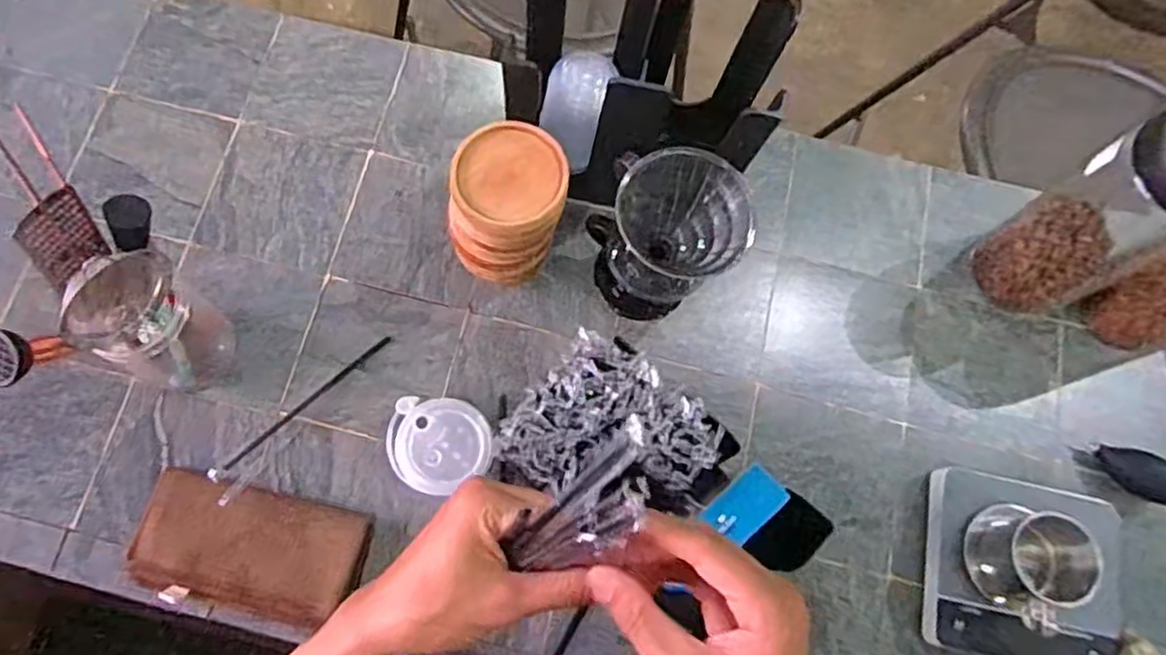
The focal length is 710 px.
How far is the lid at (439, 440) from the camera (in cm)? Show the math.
Edges: (385, 446), (493, 446)
Physical size ~ 10.1 cm
Apparent size = 493 - 385 = 108 px
Depth = focal length * physical size / apparent size = 710 * 10.1 / 108 = 66.4 cm
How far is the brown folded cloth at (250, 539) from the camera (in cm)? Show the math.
Edges: (141, 520), (357, 578)
Physical size ~ 20.0 cm
Apparent size = sqrt((357 - 141)**2 + (578 - 520)**2) = 224 px
Depth = focal length * physical size / apparent size = 710 * 20.0 / 224 = 63.4 cm
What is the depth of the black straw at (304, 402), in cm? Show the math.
Edges: (210, 477), (392, 336)
Physical size ~ 22.0 cm
Apparent size = sqrt((392 - 210)**2 + (477 - 336)**2) = 230 px
Depth = focal length * physical size / apparent size = 710 * 22.0 / 230 = 67.9 cm
